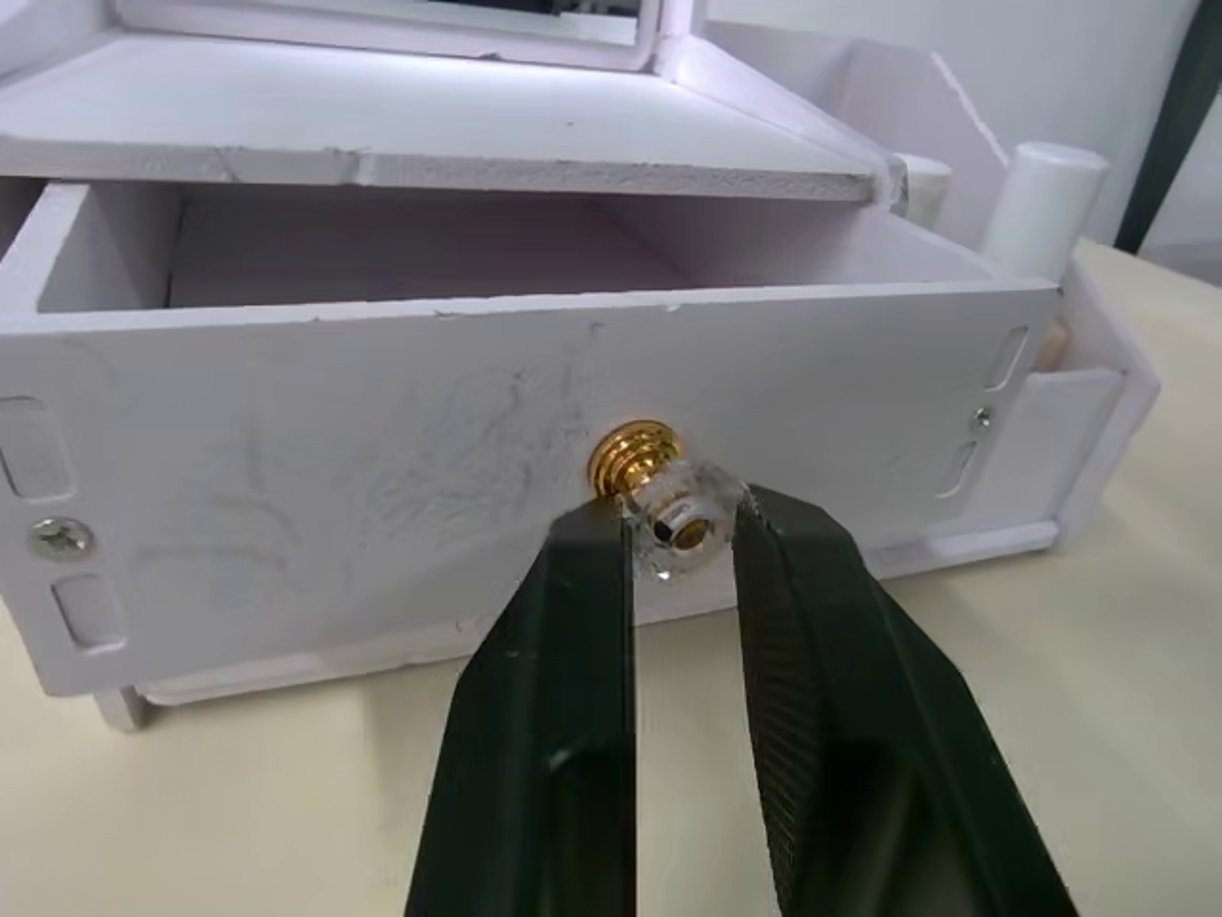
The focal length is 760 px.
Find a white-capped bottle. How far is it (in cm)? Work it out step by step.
Location: (1041, 193)
Edges: (1002, 193), (1082, 223)
Size in the image = √((1082 − 1002)² + (223 − 193)²) = 85 px
True size ≈ 2.3 cm
Distance from the camera = focal length × true size / size in the image = 760 × 2.3 / 85 = 20.6 cm
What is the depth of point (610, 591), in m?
0.07
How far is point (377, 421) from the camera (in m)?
0.09
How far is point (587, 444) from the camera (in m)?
0.10
